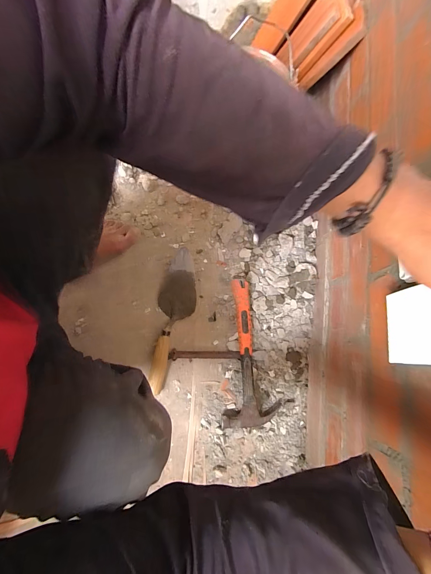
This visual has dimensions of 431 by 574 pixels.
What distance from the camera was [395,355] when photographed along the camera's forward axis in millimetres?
350

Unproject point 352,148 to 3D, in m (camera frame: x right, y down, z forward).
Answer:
(0.081, -0.082, 0.174)

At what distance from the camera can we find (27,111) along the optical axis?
16.0 centimetres

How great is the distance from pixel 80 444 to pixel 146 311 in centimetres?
42.1

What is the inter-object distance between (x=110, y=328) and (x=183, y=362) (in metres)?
0.182

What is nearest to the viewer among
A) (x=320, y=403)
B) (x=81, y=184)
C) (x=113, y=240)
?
(x=81, y=184)

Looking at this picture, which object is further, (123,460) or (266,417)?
(266,417)

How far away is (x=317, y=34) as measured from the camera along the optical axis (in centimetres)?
60.8

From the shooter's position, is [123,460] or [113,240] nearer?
[123,460]

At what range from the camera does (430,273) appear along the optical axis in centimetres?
18.7

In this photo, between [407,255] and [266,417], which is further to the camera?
[266,417]

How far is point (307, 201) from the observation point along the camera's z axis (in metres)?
0.186

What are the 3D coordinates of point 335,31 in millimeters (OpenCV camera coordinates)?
(237, -509, 598)

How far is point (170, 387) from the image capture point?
580 millimetres

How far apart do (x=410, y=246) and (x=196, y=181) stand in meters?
0.156

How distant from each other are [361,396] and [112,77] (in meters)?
0.493

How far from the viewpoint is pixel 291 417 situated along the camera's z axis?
1.910 ft

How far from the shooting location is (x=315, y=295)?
630 mm

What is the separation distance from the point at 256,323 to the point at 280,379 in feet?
0.437

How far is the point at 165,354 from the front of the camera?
573 millimetres

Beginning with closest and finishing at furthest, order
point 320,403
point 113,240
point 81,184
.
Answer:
point 81,184
point 320,403
point 113,240

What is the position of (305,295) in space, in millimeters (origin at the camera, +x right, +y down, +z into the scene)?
(205, 21, 639)

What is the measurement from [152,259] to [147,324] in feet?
0.502
